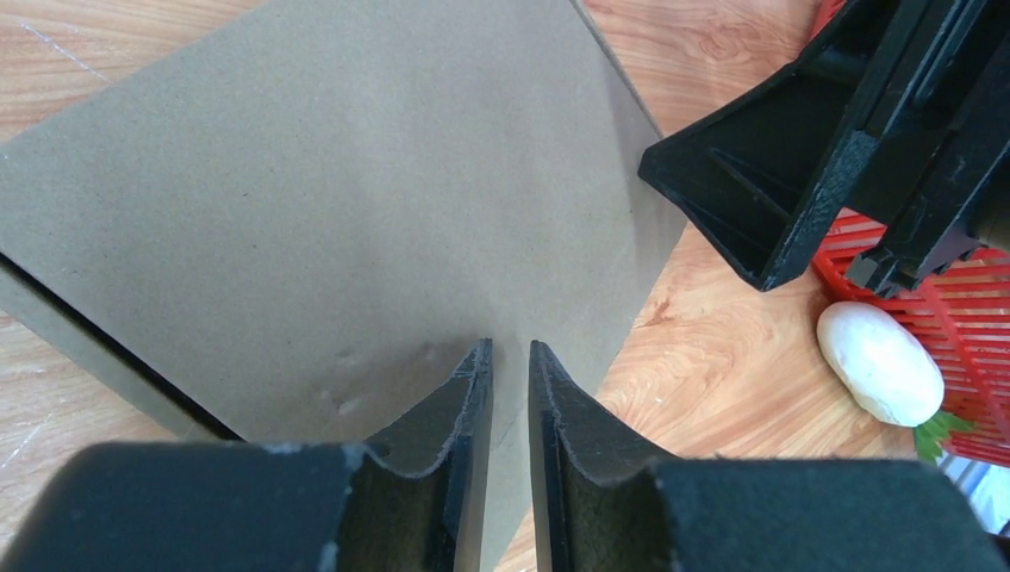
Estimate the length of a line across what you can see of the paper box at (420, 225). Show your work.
Actual size ≈ 18.1 cm
Opposite edges: (145, 68), (623, 341)
Apparent size = sqrt((623 - 145)^2 + (341 - 68)^2) = 550 px
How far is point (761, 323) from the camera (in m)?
0.33
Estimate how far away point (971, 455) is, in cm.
46.4
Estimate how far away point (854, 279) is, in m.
0.15
